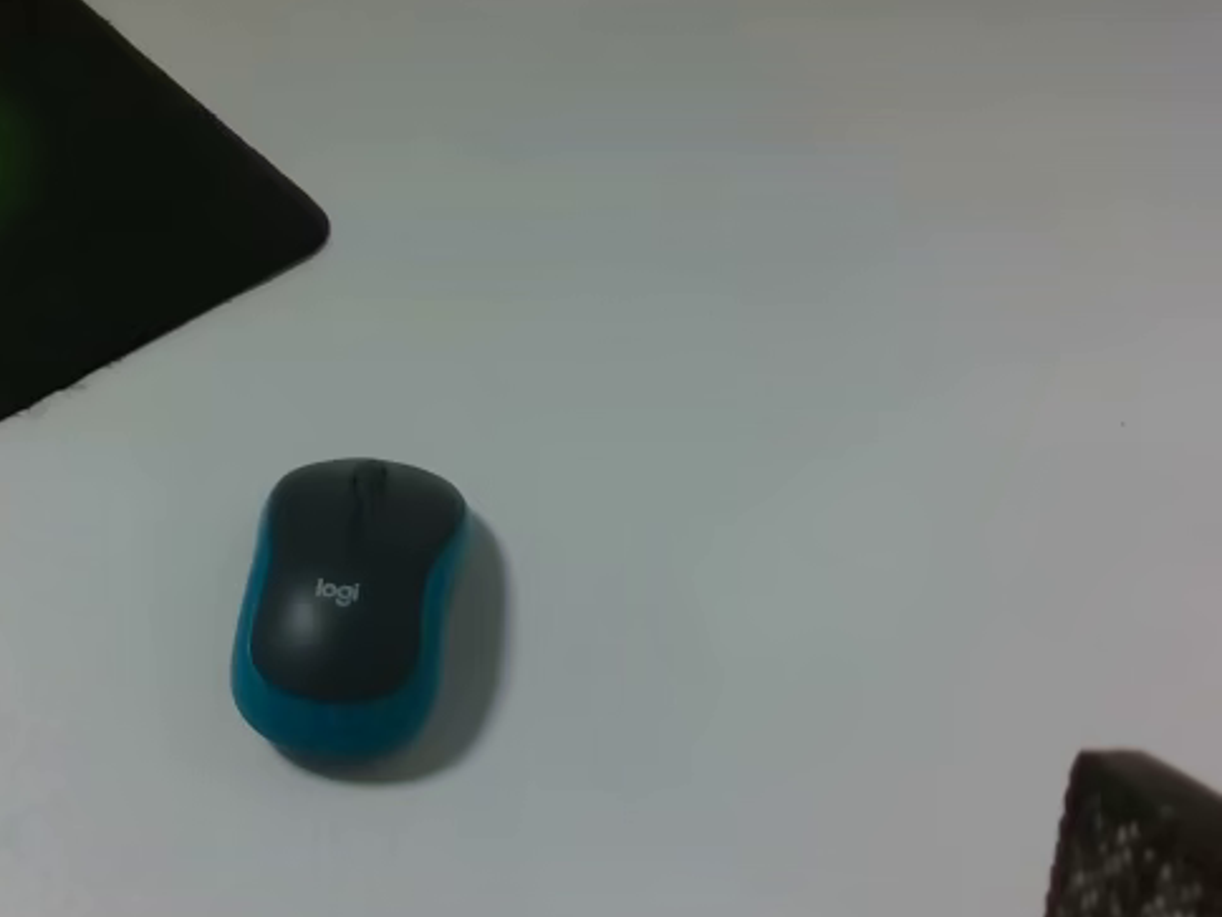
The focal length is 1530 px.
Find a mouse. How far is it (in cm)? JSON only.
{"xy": [347, 615], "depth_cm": 38.6}
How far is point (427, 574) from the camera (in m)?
0.399
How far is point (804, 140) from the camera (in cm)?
56.7
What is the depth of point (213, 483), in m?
0.464
